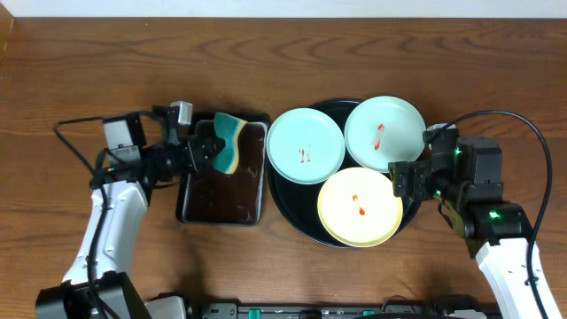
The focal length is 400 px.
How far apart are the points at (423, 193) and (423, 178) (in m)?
0.029
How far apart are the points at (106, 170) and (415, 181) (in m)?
0.498
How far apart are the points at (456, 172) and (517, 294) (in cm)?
19.3
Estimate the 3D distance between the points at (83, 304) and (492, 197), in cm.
54.7
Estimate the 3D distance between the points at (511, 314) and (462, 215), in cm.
13.4
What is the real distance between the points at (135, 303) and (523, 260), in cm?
46.0
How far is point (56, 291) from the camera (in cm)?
42.2
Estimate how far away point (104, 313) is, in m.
0.417
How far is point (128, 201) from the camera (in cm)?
54.6
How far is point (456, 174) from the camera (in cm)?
60.6
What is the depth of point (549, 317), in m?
0.452
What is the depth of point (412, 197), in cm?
70.3
